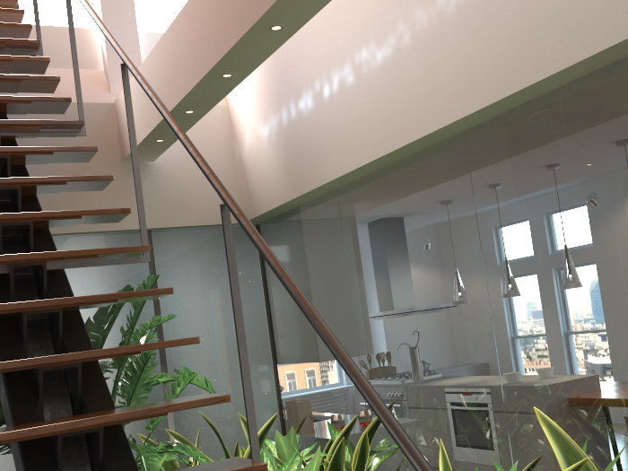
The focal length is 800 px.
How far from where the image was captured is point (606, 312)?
9.22 ft

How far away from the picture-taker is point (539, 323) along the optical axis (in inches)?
123

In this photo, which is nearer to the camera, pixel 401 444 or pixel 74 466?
pixel 401 444

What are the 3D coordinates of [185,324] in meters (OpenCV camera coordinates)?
(-0.84, 0.58, 5.25)

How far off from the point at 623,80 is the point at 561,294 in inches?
32.6

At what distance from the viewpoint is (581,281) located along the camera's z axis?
2.91 metres

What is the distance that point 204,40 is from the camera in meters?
3.68

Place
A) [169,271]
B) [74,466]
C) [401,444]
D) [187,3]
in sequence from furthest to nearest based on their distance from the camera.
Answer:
[169,271] > [187,3] > [74,466] > [401,444]

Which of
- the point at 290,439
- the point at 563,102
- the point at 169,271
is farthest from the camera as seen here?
the point at 169,271

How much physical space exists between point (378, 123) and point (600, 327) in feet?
4.95

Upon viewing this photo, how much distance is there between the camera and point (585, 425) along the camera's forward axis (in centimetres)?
293

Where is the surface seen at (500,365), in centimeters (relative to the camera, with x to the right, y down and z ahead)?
(80, 56, 335)

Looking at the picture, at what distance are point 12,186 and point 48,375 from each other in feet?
2.99

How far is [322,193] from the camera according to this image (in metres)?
4.65

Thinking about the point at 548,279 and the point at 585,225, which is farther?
the point at 548,279

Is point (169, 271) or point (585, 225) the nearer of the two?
point (585, 225)

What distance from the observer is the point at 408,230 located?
3.92m

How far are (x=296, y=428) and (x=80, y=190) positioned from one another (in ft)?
8.59

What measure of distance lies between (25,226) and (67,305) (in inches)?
21.4

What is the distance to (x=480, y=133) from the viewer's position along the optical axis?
3385mm

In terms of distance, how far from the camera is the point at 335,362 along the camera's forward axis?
469cm

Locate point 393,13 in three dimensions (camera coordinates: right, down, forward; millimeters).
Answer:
(363, -1008, 3658)

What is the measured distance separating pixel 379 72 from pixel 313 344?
1.87 metres
